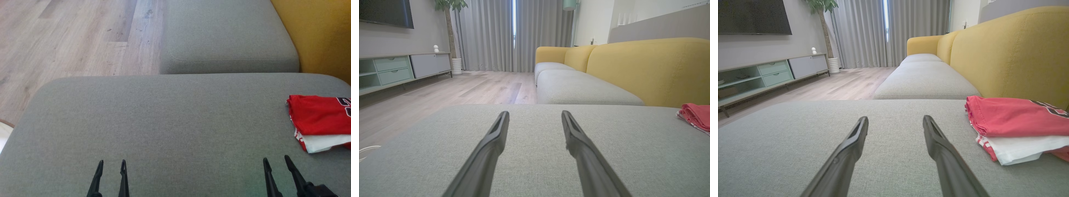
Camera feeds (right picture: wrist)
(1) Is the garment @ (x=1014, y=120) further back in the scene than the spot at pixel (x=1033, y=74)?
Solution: No.
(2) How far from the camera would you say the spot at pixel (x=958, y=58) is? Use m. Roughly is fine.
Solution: 1.15 meters.
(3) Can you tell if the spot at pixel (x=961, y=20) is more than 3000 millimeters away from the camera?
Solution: No.
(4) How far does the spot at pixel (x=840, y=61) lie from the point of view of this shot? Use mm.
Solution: 3953 millimeters.
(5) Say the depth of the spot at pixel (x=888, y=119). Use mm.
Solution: 347 millimeters.
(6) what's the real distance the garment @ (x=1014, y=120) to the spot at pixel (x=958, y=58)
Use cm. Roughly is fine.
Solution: 107 centimeters.
